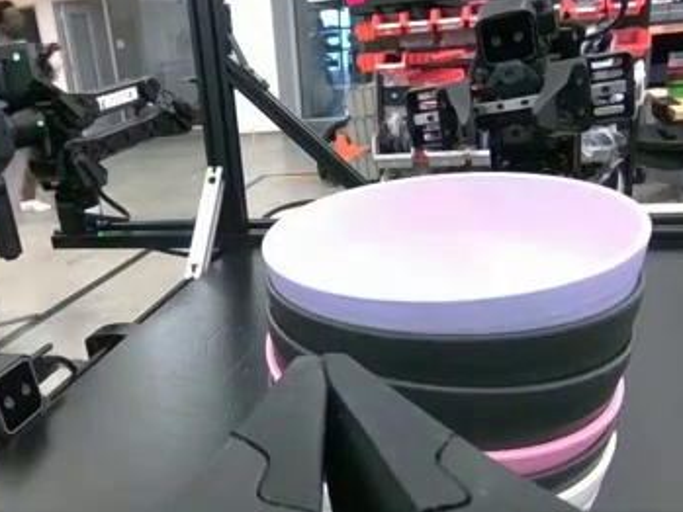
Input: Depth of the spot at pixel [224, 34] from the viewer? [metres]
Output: 0.741 m.
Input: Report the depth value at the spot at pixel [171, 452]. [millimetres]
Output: 401 mm.
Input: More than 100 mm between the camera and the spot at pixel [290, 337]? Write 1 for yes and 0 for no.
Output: 1
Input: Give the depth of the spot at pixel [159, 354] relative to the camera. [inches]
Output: 21.3 in.
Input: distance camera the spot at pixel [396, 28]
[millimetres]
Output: 2598 mm.
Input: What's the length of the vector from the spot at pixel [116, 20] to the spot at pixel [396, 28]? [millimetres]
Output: 3071 mm.
